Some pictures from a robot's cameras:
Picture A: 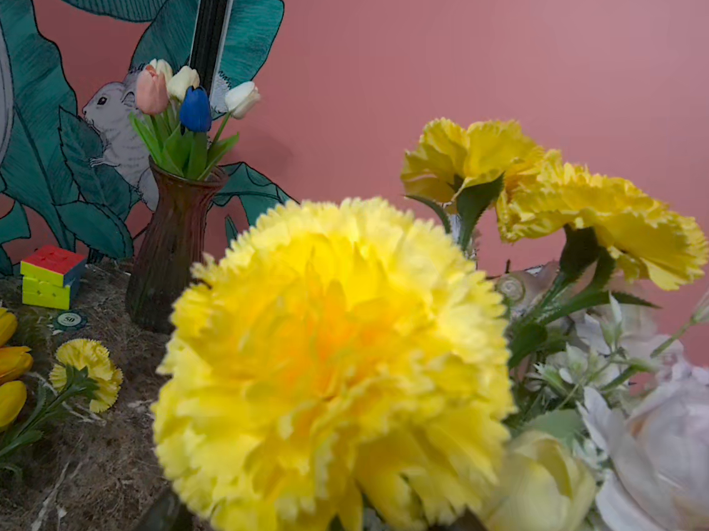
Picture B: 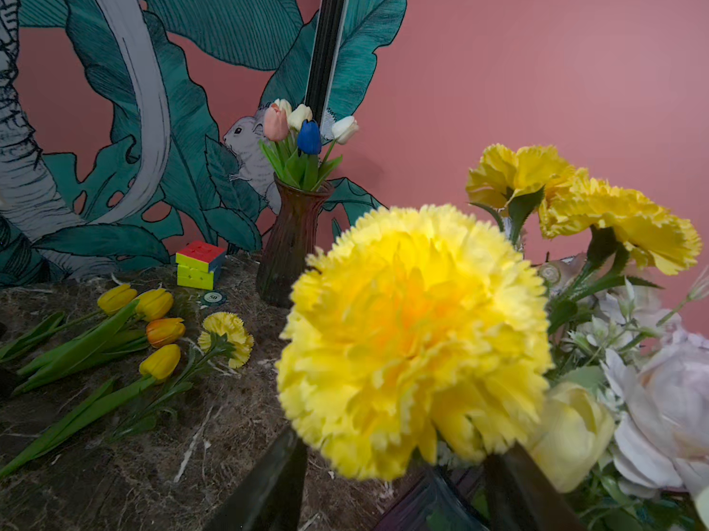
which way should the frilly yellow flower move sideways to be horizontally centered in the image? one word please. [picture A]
Right
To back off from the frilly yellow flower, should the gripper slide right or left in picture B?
Right
